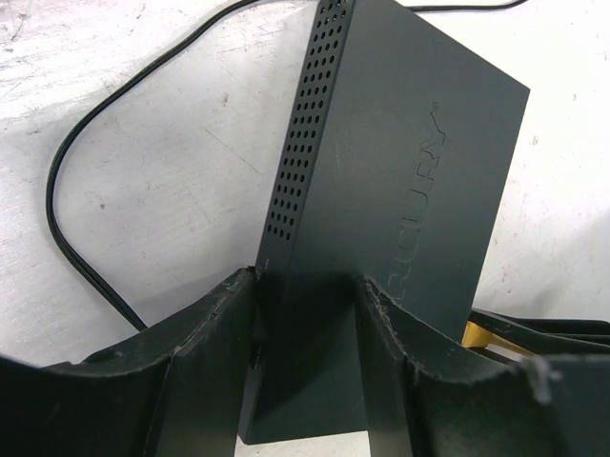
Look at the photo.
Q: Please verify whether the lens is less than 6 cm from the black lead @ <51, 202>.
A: No
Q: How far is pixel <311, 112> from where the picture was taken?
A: 14.0 cm
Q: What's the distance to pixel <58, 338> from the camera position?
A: 12.9 cm
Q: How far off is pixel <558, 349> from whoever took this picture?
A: 17.9 cm
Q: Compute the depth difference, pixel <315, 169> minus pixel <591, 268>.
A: -15.0 cm
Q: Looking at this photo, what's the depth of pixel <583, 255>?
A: 27.8 cm
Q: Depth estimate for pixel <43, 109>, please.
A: 11.7 cm
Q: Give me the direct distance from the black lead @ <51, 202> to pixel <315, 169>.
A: 7.9 cm
